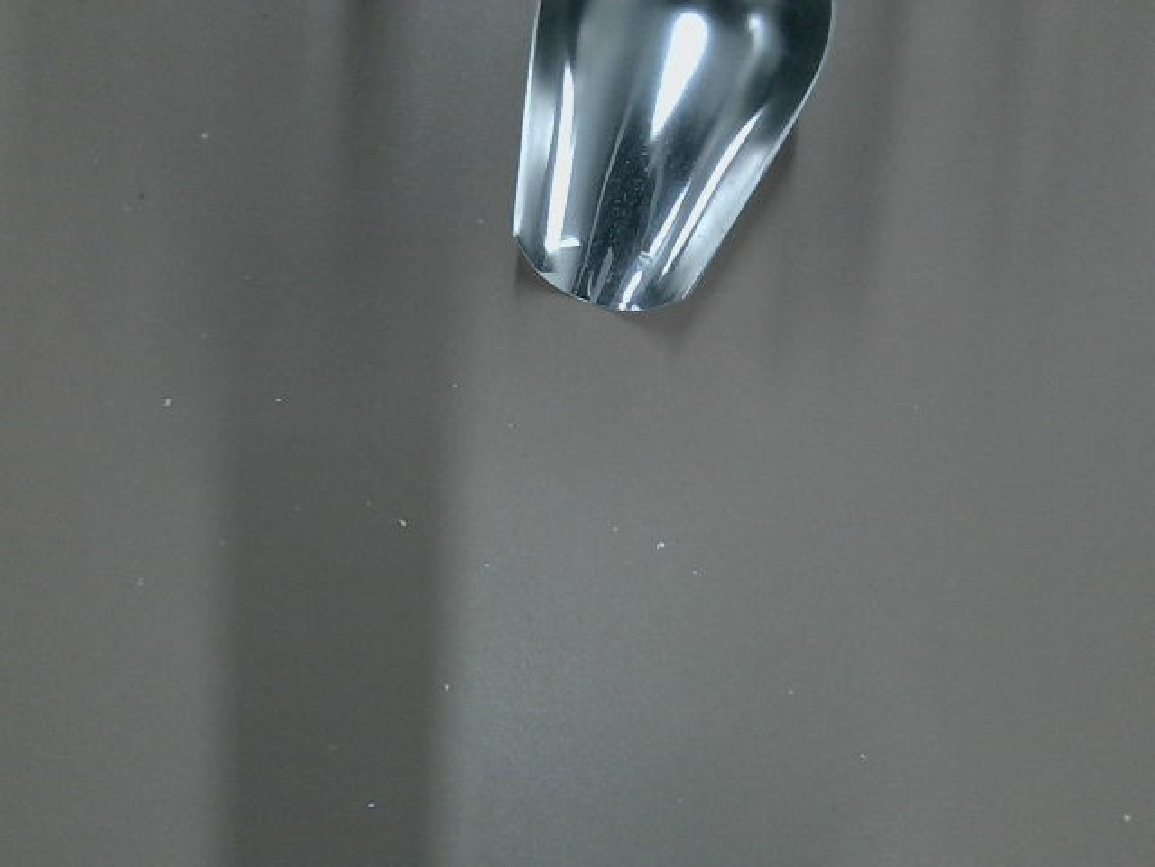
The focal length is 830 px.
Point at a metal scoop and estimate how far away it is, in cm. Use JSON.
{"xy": [663, 103], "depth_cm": 29.1}
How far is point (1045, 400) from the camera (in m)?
0.325
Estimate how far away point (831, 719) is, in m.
0.338
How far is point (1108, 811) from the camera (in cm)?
34.2
